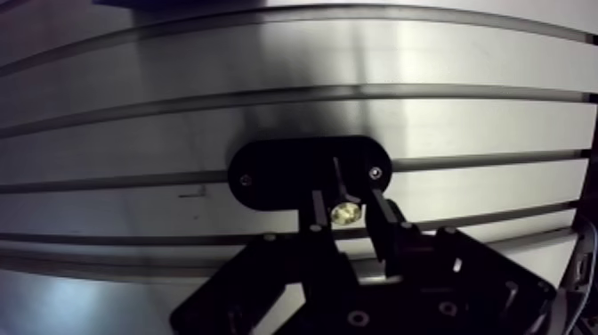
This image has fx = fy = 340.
If you stretched a string from the counter seen at column 444, row 107 straight to the surface at column 42, row 199, how long would it be? A rough figure will do.
Answer:
Roughly 32 centimetres.
In terms of distance to the camera, which is greater: the surface at column 95, row 268 or the counter seen at column 444, row 107?
Answer:
That would be the surface at column 95, row 268.
Tell me if the black holder seen at column 275, row 169 is nearer to the camera than 32 centimetres.
Answer:
Yes
In terms of depth, which comes first from the camera: the surface at column 112, row 68 or the surface at column 42, row 199?
Answer:
The surface at column 112, row 68, I think.
Quick check: how far is the surface at column 205, row 185 from the black holder seen at column 275, row 169? A rough figure will do.
Answer:
Around 5 centimetres, point to point.
How far is the surface at column 539, row 257 from me, looking through this camera? A rough figure will do.
Answer:
24 centimetres, roughly.
From the surface at column 432, row 134, how far is the surface at column 537, row 246? A rough figure will do.
Answer:
Close to 16 centimetres.
Is the surface at column 205, row 185 less than 46 centimetres from the camera?
Answer:
Yes
